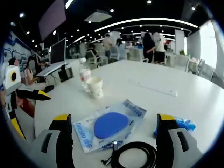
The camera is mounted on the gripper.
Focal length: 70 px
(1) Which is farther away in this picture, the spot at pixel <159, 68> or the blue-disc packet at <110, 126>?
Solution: spot at pixel <159, 68>
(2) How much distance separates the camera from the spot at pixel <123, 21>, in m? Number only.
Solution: 3.054
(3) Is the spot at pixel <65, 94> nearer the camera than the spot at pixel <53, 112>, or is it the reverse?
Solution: spot at pixel <53, 112>
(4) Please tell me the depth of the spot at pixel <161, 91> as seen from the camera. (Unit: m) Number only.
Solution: 0.324
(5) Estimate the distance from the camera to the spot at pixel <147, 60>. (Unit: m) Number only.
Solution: 2.093
